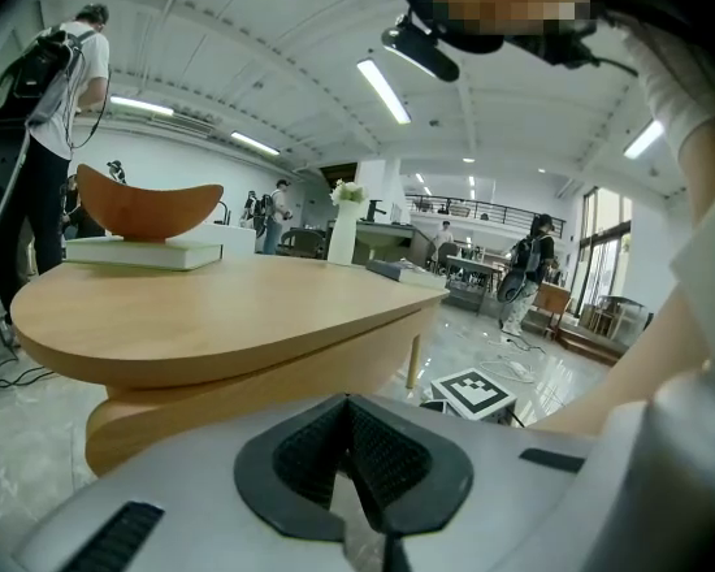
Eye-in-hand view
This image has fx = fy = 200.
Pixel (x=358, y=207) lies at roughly 0.69 m from the camera.
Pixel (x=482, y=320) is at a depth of 2.45 m.
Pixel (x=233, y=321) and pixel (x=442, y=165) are 4.50 m apart.
